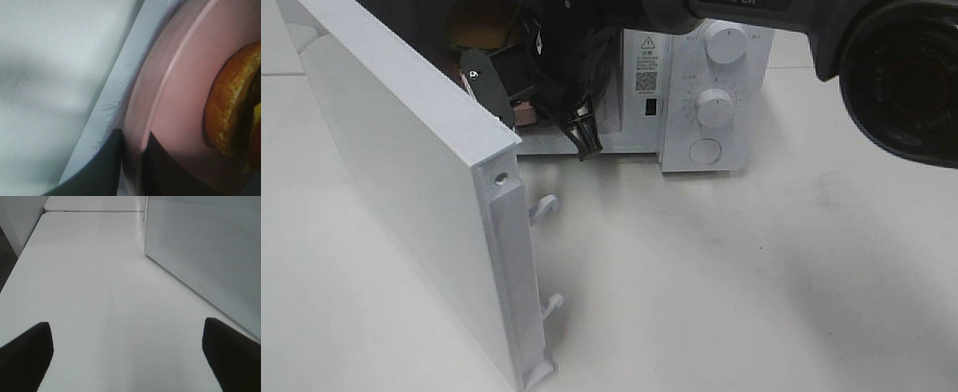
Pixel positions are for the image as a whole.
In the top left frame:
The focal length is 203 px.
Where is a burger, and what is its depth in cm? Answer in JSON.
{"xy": [228, 106], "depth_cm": 15.2}
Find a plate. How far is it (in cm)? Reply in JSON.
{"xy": [179, 106], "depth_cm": 14.8}
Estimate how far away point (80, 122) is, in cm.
18.0
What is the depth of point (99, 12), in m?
0.158
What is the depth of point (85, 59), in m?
0.164
